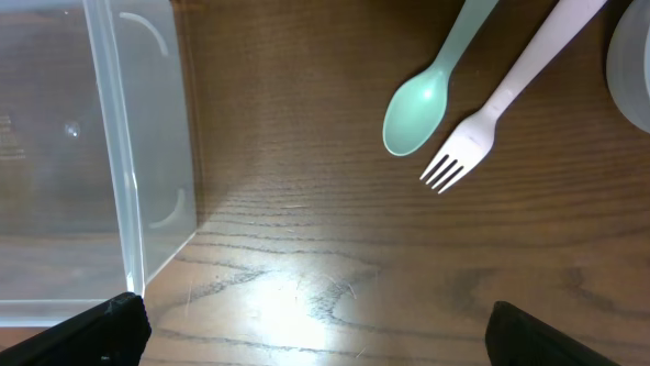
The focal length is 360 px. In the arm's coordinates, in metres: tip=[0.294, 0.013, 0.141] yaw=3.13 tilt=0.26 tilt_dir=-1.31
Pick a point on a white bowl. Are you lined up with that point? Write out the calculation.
White bowl: at (636, 67)
Where the gripper would land: (329, 207)
Offset right in the image: about 0.162 m
Offset up in the image: about 0.085 m
Image right, in the arm's axes = (cos(yaw), sin(yaw)) = (cos(3.13), sin(3.13)) = (-1.000, 0.012)
Image up, in the arm's axes = (-sin(yaw), cos(yaw)) = (-0.012, -1.000)
Move = offset right * image right + offset up * image up = 0.162 * (-1.000, 0.012) + 0.085 * (-0.012, -1.000) = (-0.163, -0.083) m
New position = tip + move = (0.294, 0.013) + (-0.163, -0.083) = (0.131, -0.070) m
Distance to move = sqrt((-0.163)^2 + (-0.083)^2) = 0.183 m
Lined up (within 0.02 m)? 0.183 >= 0.02, so no
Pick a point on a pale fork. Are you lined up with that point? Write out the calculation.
Pale fork: at (467, 146)
Where the gripper would land: (329, 207)
Offset right in the image: about 0.087 m
Offset up in the image: about 0.042 m
Image right, in the arm's axes = (cos(yaw), sin(yaw)) = (cos(3.13), sin(3.13)) = (-1.000, 0.012)
Image up, in the arm's axes = (-sin(yaw), cos(yaw)) = (-0.012, -1.000)
Move = offset right * image right + offset up * image up = 0.087 * (-1.000, 0.012) + 0.042 * (-0.012, -1.000) = (-0.088, -0.041) m
New position = tip + move = (0.294, 0.013) + (-0.088, -0.041) = (0.206, -0.028) m
Distance to move = sqrt((-0.088)^2 + (-0.041)^2) = 0.097 m
Lined up (within 0.02 m)? 0.097 >= 0.02, so no
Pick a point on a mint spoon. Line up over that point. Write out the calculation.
Mint spoon: at (418, 102)
Where the gripper would land: (329, 207)
Offset right in the image: about 0.055 m
Offset up in the image: about 0.069 m
Image right, in the arm's axes = (cos(yaw), sin(yaw)) = (cos(3.13), sin(3.13)) = (-1.000, 0.012)
Image up, in the arm's axes = (-sin(yaw), cos(yaw)) = (-0.012, -1.000)
Move = offset right * image right + offset up * image up = 0.055 * (-1.000, 0.012) + 0.069 * (-0.012, -1.000) = (-0.056, -0.068) m
New position = tip + move = (0.294, 0.013) + (-0.056, -0.068) = (0.238, -0.055) m
Distance to move = sqrt((-0.056)^2 + (-0.068)^2) = 0.088 m
Lined up before moving (within 0.02 m)? 0.088 >= 0.02, so no
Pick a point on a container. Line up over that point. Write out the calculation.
Container: at (79, 197)
Where the gripper would land: (329, 207)
Offset right in the image: about -0.184 m
Offset up in the image: about 0.004 m
Image right, in the arm's axes = (cos(yaw), sin(yaw)) = (cos(3.13), sin(3.13)) = (-1.000, 0.012)
Image up, in the arm's axes = (-sin(yaw), cos(yaw)) = (-0.012, -1.000)
Move = offset right * image right + offset up * image up = -0.184 * (-1.000, 0.012) + 0.004 * (-0.012, -1.000) = (0.184, -0.006) m
New position = tip + move = (0.294, 0.013) + (0.184, -0.006) = (0.478, 0.007) m
Distance to move = sqrt(0.184^2 + (-0.006)^2) = 0.184 m
Lined up before moving (within 0.02 m)? 0.184 >= 0.02, so no
